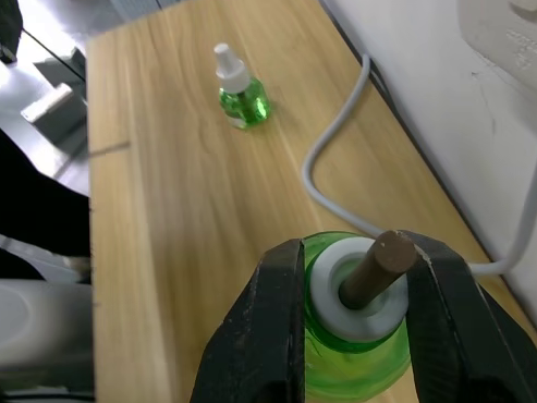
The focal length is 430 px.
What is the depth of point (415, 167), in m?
0.350
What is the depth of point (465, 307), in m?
0.070
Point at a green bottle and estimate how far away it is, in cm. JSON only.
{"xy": [348, 371], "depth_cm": 9.9}
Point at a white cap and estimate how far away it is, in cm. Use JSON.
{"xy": [233, 74], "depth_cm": 36.6}
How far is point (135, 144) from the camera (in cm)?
42.0
